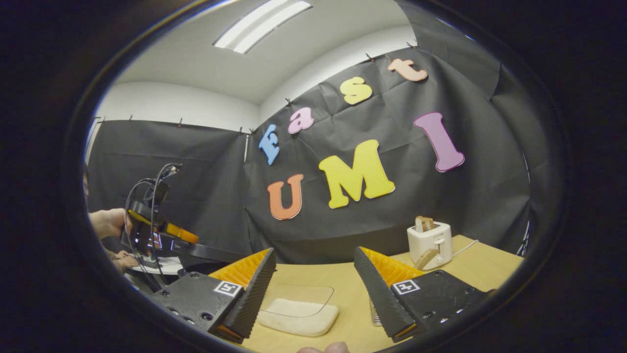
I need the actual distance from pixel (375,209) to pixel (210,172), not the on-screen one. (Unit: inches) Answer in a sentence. The direct distance between pixel (375,209) and pixel (210,172) works out to 53.2 inches.
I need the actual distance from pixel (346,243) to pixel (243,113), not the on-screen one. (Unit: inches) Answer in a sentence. The direct distance between pixel (346,243) and pixel (243,113) works out to 97.2 inches.
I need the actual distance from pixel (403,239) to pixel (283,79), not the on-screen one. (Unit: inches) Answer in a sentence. The direct distance between pixel (403,239) and pixel (283,79) works out to 110.9 inches.
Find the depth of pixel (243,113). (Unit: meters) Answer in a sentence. Pixel (243,113) is at a depth of 2.102 meters.
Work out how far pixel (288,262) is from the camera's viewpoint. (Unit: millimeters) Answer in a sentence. Seen from the camera, pixel (288,262) lies at a depth of 1037 millimeters.
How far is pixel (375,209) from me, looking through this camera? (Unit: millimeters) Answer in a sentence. The estimated depth of pixel (375,209) from the camera is 718 millimeters.
